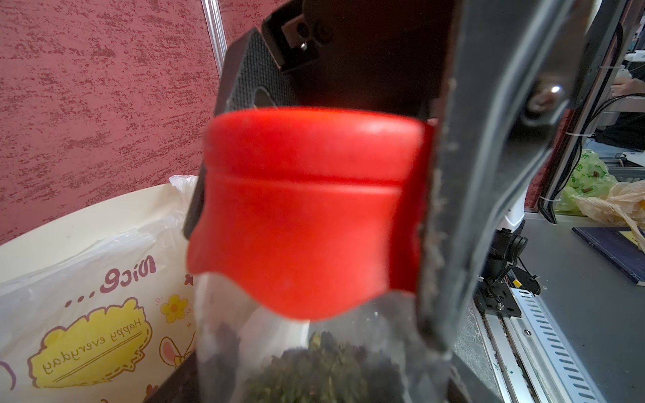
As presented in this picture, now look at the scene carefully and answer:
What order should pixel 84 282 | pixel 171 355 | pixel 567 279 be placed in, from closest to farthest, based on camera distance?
pixel 84 282
pixel 171 355
pixel 567 279

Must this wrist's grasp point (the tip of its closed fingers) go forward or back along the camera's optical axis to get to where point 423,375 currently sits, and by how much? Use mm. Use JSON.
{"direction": "back", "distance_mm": 48}

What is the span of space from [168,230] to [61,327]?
0.386ft

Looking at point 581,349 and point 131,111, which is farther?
point 131,111

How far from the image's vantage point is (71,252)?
0.23 m

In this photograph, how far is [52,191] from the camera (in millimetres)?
388

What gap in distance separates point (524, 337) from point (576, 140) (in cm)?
52.8

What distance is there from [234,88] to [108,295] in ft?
0.92

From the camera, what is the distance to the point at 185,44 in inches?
24.68

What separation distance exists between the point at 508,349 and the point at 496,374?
0.05m

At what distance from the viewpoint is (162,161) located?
582 millimetres

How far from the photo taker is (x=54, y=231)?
221 millimetres

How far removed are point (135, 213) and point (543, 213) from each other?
0.98 meters

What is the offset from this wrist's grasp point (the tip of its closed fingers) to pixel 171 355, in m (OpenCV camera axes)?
(-0.187, 0.132, 0.188)

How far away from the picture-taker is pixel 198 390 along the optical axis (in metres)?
0.06

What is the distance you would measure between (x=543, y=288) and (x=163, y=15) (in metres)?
1.06

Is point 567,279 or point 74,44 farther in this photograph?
point 567,279

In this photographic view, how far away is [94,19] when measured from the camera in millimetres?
427

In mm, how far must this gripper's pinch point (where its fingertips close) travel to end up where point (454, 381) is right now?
50

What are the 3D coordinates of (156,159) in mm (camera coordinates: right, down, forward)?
(-409, -95, 566)

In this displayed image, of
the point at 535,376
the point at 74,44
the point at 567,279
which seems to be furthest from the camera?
the point at 567,279

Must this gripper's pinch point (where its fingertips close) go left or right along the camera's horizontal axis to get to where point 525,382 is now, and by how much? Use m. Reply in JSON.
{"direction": "right", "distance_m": 0.313}

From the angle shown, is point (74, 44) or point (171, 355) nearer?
point (171, 355)

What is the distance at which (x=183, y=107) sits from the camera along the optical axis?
0.63m

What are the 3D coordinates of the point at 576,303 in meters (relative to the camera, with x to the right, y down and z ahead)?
(0.504, 0.191, 0.444)

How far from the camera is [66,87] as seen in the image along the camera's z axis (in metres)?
0.40

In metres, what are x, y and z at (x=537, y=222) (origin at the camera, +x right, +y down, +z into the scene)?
(0.638, 0.063, 0.662)
